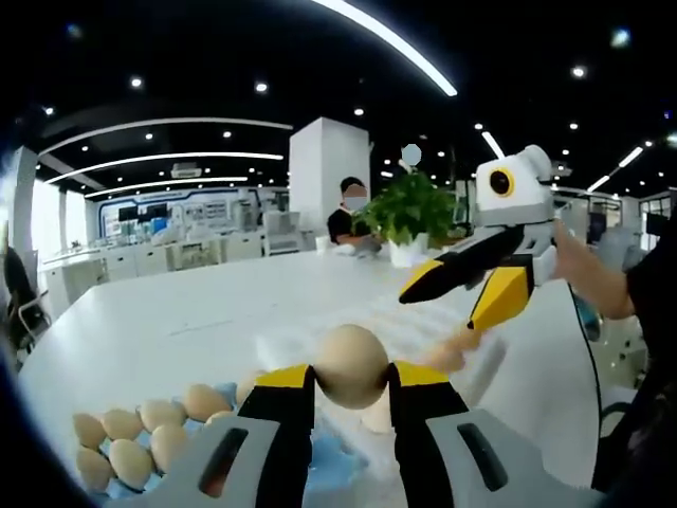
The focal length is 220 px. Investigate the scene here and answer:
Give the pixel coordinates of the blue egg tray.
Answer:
(333, 465)

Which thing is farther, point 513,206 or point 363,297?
point 363,297

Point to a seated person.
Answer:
(355, 217)

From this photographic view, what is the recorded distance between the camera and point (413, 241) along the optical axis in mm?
757

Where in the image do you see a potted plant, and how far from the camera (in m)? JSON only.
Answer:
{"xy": [407, 211], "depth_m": 0.676}

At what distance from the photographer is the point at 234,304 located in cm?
46.8

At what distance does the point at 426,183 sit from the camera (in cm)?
70.8

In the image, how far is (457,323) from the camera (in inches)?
11.73

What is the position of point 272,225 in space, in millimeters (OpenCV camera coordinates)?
(-987, -450, 2870)

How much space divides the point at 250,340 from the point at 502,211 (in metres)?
0.38

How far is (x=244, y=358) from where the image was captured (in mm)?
275

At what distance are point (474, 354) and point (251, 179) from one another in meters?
6.85

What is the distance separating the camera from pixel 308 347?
25.8 centimetres

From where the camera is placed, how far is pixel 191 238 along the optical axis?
2483mm

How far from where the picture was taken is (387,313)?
0.36 meters

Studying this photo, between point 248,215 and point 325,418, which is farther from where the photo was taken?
point 248,215

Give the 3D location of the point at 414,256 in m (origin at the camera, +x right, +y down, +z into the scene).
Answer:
(0.246, -0.011, 0.789)

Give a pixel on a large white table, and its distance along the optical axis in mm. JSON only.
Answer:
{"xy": [190, 318], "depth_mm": 374}

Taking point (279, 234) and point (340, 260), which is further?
point (279, 234)

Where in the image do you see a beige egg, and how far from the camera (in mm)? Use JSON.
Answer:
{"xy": [351, 360], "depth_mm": 95}

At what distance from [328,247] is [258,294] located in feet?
2.09

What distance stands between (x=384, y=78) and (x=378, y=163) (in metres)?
2.50
